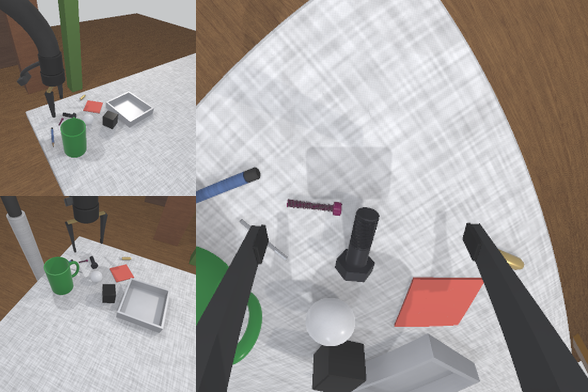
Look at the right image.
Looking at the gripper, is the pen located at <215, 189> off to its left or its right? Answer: Left
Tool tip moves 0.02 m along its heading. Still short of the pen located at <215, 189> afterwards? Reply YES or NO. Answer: YES
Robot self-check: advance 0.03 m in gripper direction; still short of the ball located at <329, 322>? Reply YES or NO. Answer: NO
